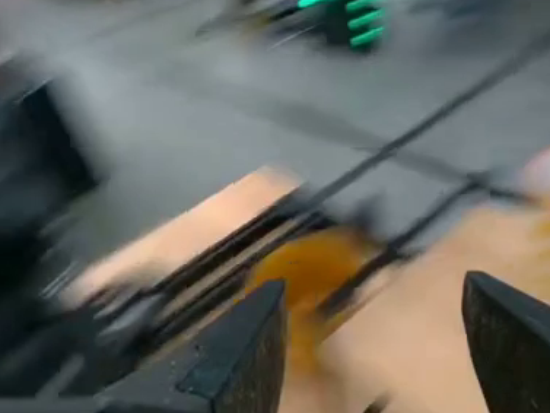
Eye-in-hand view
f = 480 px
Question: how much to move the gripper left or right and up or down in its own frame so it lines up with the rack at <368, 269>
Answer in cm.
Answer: right by 3.1 cm and down by 14.7 cm

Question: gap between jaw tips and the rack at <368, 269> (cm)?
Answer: roughly 35.5 cm

